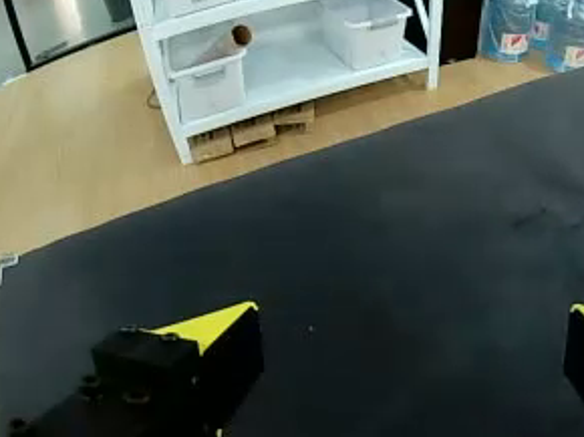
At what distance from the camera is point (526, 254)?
12.58 inches

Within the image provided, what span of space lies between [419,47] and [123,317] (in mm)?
1771

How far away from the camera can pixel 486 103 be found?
0.47 m

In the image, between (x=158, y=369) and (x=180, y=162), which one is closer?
(x=158, y=369)

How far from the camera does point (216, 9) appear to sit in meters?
1.26

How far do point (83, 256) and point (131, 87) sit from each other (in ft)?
6.63

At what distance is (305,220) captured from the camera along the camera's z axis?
1.281ft

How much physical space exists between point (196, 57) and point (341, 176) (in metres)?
1.26

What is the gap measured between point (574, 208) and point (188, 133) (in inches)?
56.15

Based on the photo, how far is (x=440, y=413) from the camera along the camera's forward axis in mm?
253

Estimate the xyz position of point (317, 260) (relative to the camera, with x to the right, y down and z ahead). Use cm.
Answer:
(2.0, 3.5, 35.8)

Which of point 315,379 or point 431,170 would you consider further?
point 431,170

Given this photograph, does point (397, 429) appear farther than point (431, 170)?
No

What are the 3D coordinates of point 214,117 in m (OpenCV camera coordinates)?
(-0.299, -0.360, 1.540)

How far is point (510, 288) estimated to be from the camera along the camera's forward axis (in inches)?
11.94

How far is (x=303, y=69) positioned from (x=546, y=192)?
1.43m

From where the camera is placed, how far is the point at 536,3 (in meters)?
1.59

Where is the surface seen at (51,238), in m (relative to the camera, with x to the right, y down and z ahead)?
(-0.960, 0.112, 1.479)

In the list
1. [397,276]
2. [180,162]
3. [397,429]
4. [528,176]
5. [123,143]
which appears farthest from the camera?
[123,143]

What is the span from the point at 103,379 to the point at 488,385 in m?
0.26

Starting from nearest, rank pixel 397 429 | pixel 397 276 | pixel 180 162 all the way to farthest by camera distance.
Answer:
pixel 397 429 < pixel 397 276 < pixel 180 162

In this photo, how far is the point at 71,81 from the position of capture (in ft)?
7.75

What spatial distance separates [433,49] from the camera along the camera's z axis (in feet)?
5.34
